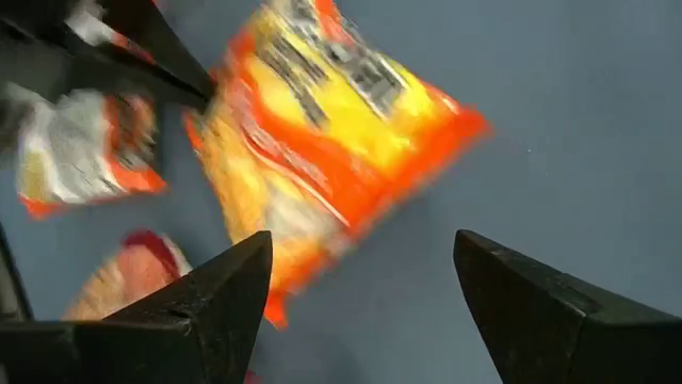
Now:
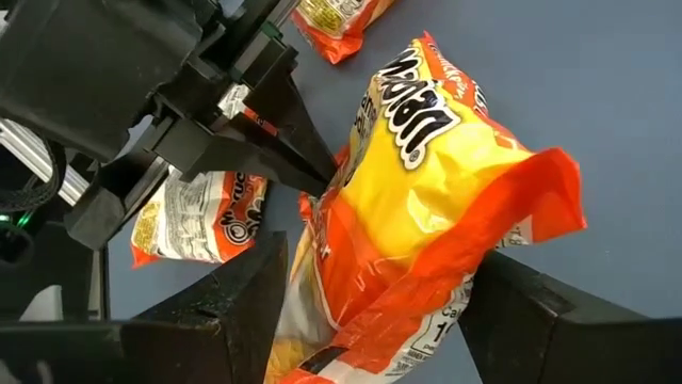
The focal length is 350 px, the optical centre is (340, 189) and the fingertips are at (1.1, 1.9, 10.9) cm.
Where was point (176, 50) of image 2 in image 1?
out of view
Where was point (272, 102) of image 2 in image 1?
[129, 19]
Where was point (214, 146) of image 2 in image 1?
[78, 68]
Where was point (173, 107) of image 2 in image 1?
[16, 26]
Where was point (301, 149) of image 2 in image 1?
[169, 67]
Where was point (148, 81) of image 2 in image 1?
out of view
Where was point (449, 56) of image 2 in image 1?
out of view
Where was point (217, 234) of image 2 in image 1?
[112, 164]
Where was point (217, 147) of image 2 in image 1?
[82, 69]
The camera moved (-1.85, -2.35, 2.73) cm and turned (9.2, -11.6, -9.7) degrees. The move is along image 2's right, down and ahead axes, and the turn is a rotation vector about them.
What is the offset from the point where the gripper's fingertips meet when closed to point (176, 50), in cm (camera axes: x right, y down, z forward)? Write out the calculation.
Same point in image 1: out of view, so can't triangulate
Depth by eye ~ 9.2 cm
Right of the camera = (x - centre x) * depth / focal length = (176 - 340) * 9.2 / 350 = -4.3 cm
Down from the camera = (y - centre y) * depth / focal length = (50 - 189) * 9.2 / 350 = -3.7 cm
Offset = (right, down, depth) - fingertips = (-4.3, -3.7, 9.2) - (1.1, 1.9, 10.9) = (-5.4, -5.6, -1.7) cm
Would the fingertips close on that exact spot? no
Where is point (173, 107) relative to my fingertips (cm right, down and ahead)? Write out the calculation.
Same point in image 1: (16, 26)
Lens distortion: small
With the camera's turn undone = (16, 26) rotated by (-9.2, 11.6, 9.7) degrees = (163, 70)
Disparity in y = 70 - 107 = -37 px
Pixels from centre = 70 - 189 = -119 px
Depth = (focal length * move down - pixels from centre * move ahead) / disparity = (350 * (-2.35) - (-119) * 2.73) / (-37) = (-822.5 - (-324.87)) / (-37) = -497.63 / (-37) = 13.4 cm
Right of the camera = (x - centre x) * depth / focal length = (173 - 340) * 13.4 / 350 = -6.4 cm
Down from the camera = (y - centre y) * depth / focal length = (107 - 189) * 13.4 / 350 = -3.1 cm
Offset = (right, down, depth) - fingertips = (-6.4, -3.1, 13.4) - (1.1, 1.9, 10.9) = (-7.5, -5.0, 2.5) cm
Would the fingertips close on that exact spot? no
